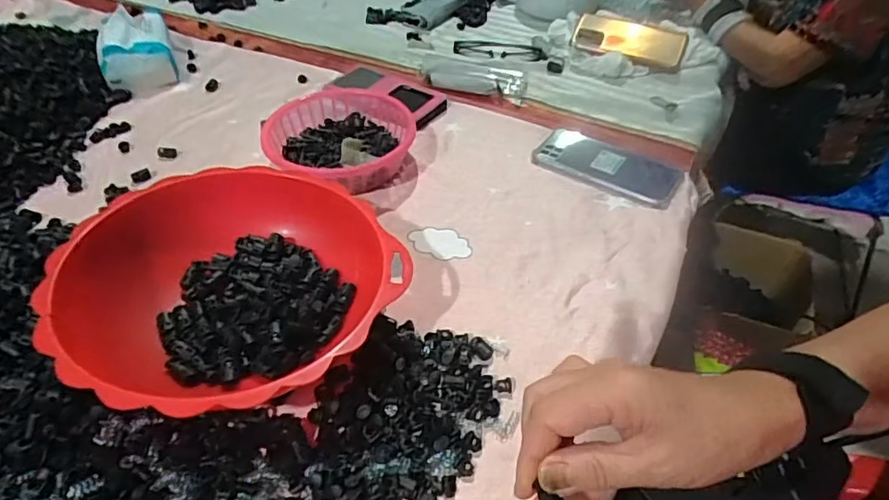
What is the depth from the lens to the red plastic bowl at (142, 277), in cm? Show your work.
Edges: (36, 314), (413, 257)
Physical span across the line of sight ≈ 30.6 cm
Span in the image = √((413 − 36)² + (314 − 257)²) = 381 px
Focal length ≈ 540 px
Depth = focal length × physical span ÷ span in the image = 540 × 30.6 ÷ 381 = 43.4 cm
